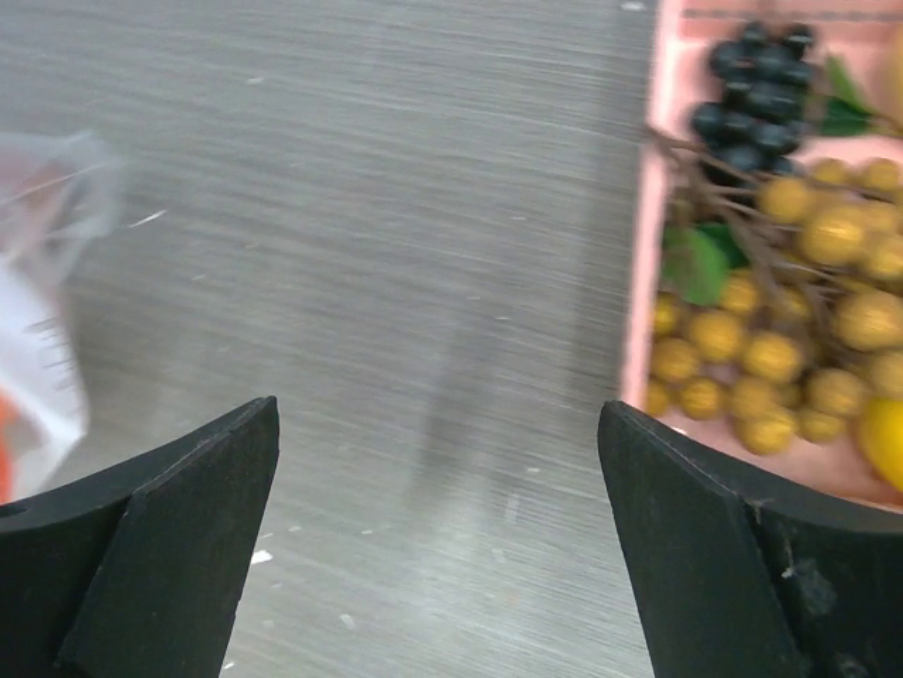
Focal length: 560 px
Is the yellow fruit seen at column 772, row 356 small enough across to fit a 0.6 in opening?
nope
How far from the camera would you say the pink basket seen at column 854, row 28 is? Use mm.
319 mm
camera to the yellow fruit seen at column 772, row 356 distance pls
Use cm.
26 cm
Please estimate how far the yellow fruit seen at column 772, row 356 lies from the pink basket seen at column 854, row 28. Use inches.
8 in
